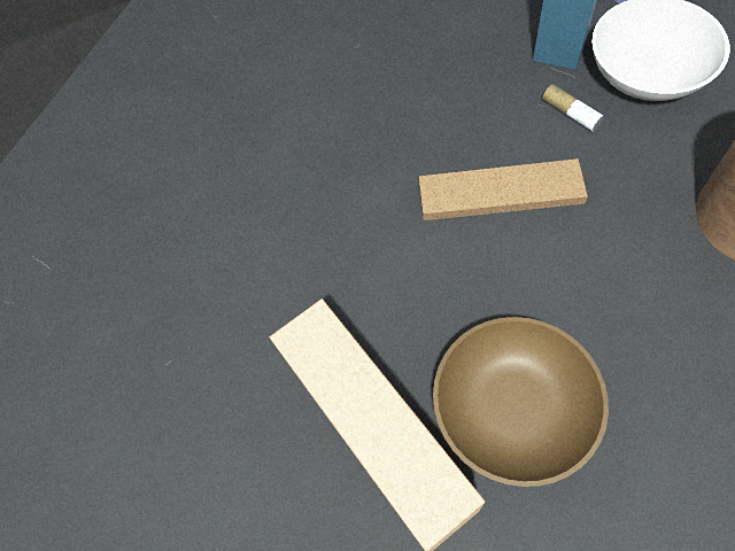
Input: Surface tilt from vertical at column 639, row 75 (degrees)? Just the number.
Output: 90
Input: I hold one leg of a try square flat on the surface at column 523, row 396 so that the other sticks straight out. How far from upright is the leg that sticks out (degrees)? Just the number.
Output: 0
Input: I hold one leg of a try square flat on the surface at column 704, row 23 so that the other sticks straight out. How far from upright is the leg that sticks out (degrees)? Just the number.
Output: 70
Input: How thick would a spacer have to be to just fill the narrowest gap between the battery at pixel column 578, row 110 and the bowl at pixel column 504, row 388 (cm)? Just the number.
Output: 18
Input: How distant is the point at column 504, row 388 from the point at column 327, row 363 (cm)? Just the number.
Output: 13
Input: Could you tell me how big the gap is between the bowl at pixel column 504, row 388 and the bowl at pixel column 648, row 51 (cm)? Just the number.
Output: 21
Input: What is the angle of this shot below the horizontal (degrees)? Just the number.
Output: 64
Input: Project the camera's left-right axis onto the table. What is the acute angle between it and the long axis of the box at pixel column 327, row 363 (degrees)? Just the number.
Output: 53
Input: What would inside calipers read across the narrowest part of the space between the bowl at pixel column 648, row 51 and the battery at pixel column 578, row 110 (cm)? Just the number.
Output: 2
